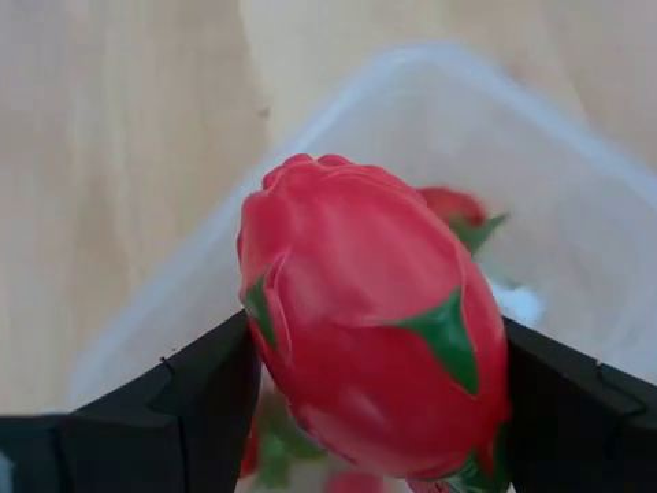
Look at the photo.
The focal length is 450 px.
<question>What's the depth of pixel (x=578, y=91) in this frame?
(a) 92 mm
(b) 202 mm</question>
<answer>b</answer>
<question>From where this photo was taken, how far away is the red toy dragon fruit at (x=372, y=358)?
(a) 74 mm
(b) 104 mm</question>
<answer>a</answer>
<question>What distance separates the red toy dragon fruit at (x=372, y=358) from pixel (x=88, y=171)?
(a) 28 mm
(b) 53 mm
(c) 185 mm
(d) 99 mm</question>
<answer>c</answer>
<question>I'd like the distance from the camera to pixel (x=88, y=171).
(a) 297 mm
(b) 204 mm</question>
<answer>b</answer>
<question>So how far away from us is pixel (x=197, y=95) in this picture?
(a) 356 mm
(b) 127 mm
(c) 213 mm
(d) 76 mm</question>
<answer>c</answer>
